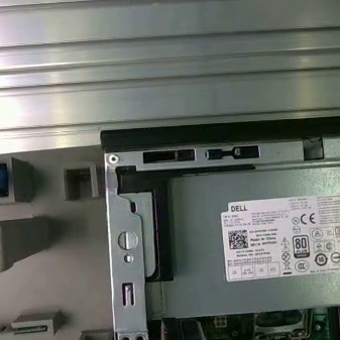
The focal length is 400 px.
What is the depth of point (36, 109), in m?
0.38
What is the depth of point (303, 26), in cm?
38.6
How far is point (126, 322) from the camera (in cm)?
19.9
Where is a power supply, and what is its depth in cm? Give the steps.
Location: (273, 241)
Edge pixels: (263, 168), (273, 310)
Size in the image = √((273 - 263)² + (310 - 168)²) = 142 px
Actual size ≈ 7.7 cm
Distance = focal length × actual size / size in the image = 400 × 7.7 / 142 = 21.7 cm
